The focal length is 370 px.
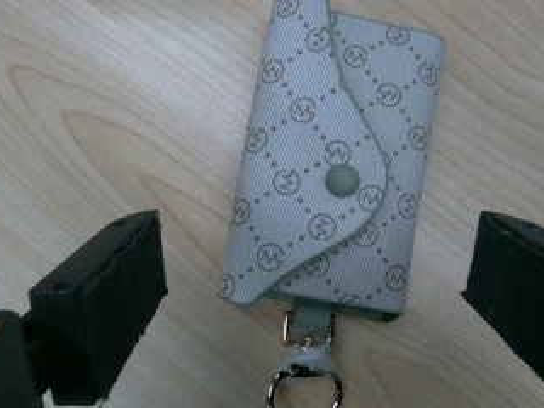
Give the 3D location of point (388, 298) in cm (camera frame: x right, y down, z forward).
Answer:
(3.8, 3.1, 11.8)

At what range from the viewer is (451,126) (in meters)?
0.144

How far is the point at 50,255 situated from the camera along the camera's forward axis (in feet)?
0.457

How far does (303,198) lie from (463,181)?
0.070 meters

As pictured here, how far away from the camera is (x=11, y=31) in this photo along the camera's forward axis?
14.7cm

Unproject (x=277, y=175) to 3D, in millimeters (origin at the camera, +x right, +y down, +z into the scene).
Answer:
(2, -9, 117)

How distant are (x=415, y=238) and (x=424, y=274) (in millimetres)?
14

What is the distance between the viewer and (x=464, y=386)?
0.135 m

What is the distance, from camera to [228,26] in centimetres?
14.7

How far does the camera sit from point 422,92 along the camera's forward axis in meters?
0.127

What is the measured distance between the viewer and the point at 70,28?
14.7 centimetres

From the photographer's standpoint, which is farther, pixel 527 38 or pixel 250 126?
pixel 527 38

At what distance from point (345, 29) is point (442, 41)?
0.120 ft

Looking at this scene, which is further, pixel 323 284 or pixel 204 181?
pixel 204 181

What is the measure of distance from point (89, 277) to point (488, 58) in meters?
0.161

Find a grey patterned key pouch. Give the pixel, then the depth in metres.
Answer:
(330, 170), 0.116 metres

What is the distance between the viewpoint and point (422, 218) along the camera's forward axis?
0.141m
